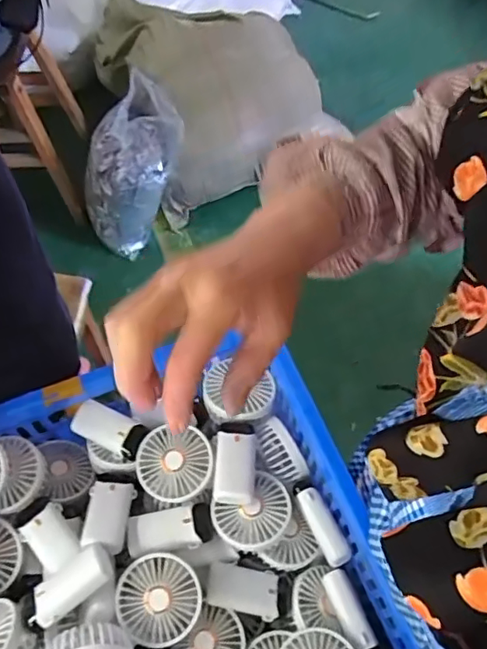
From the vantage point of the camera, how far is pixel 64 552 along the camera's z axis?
0.590 meters

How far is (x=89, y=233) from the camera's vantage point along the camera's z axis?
5.561 ft

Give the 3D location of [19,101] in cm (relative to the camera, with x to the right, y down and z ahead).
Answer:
(-56.3, -55.7, 137.7)

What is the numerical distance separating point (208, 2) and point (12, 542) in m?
2.006

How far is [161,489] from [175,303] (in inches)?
15.46

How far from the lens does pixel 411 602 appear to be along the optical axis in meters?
0.266

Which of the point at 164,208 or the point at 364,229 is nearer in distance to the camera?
the point at 364,229

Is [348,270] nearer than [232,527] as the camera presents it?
Yes

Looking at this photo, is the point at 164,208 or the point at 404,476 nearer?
the point at 404,476

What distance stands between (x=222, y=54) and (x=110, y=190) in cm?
52.0

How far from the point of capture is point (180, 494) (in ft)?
2.004

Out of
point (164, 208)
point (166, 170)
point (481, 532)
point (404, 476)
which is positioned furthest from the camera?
point (164, 208)

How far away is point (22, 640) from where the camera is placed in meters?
0.529

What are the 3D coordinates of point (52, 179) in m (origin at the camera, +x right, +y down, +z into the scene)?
(-0.561, -0.425, 1.613)

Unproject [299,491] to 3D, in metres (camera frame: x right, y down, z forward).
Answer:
(0.064, 0.191, 0.633)

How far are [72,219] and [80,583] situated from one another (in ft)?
4.322

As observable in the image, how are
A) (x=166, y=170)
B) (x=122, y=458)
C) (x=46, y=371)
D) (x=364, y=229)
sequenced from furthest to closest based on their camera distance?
1. (x=166, y=170)
2. (x=46, y=371)
3. (x=122, y=458)
4. (x=364, y=229)

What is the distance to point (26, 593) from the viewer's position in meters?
0.585

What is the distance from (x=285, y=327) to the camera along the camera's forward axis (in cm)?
30.7

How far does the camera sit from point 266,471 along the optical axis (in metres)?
0.636

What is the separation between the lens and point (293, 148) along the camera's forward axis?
0.392 m

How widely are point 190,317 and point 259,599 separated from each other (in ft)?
1.485

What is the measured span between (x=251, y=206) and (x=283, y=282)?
59.67 inches
